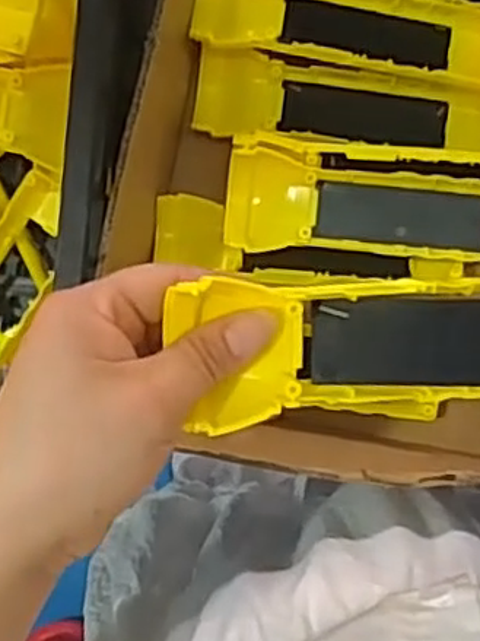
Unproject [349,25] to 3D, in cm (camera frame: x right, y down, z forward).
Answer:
(6.0, -16.1, 49.7)

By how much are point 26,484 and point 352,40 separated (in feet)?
1.08

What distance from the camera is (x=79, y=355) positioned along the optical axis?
0.28 meters

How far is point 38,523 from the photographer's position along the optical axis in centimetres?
26.9

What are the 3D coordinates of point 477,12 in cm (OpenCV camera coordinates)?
(12.8, -16.6, 49.2)

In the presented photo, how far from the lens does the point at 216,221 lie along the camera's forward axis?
493 millimetres

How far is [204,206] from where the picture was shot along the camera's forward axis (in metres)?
0.49

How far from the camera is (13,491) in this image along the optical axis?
26.8 cm

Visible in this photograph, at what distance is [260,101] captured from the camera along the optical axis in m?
0.51

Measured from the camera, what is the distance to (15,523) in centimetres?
26.7

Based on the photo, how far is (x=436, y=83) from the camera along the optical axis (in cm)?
49.2

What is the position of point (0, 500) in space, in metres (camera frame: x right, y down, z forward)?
(-0.071, 0.053, 0.269)

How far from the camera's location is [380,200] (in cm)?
48.3

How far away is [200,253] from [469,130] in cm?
16.4
